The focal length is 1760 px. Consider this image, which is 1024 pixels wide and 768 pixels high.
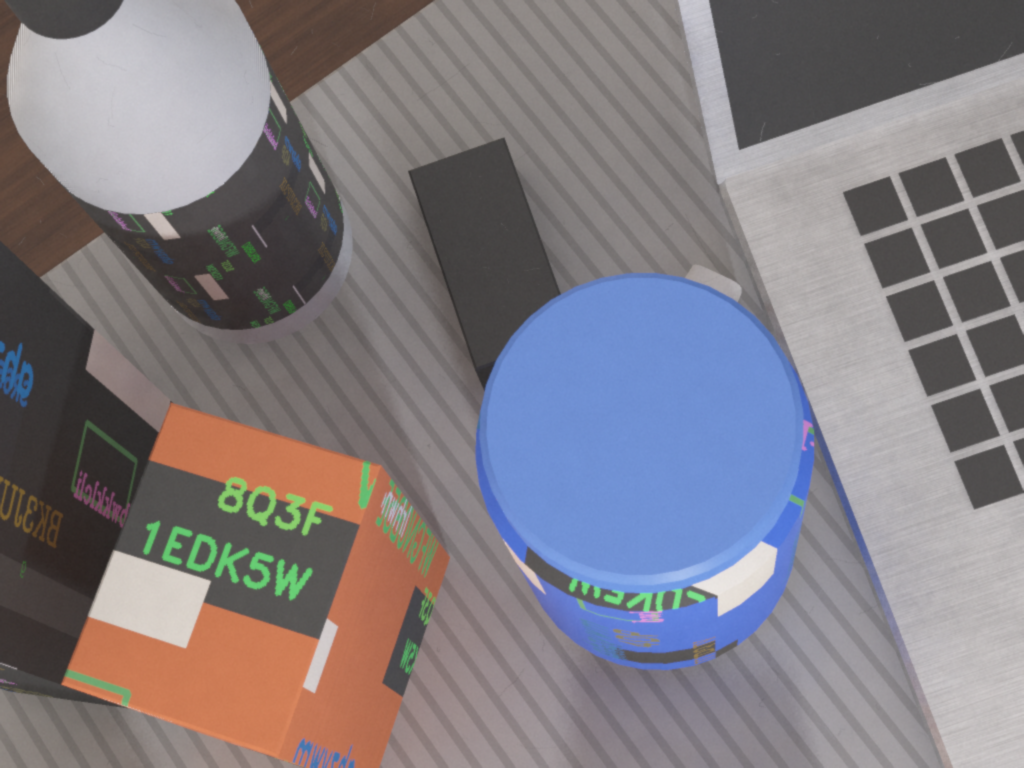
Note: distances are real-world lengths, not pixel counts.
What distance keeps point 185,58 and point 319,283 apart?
0.136 metres

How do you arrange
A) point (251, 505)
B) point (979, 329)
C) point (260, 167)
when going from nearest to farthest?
point (251, 505)
point (260, 167)
point (979, 329)

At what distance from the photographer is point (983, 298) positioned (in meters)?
0.553

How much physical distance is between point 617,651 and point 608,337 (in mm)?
117

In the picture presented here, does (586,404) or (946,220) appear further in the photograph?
(946,220)

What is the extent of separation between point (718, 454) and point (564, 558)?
1.76 inches

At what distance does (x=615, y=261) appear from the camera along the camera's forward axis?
58.4 cm

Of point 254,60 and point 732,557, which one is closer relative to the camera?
point 732,557

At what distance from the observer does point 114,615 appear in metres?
0.441

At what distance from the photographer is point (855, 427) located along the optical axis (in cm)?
54.7

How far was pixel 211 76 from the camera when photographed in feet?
1.496

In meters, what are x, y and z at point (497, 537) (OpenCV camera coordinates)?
(-0.005, 0.049, 0.562)

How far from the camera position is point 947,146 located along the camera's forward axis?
57.0 centimetres

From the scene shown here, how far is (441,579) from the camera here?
0.557 m

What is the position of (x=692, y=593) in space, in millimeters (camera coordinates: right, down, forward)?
(44, 52, 432)

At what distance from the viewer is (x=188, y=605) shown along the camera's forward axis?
17.32 inches

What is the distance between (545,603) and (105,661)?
12.7 centimetres
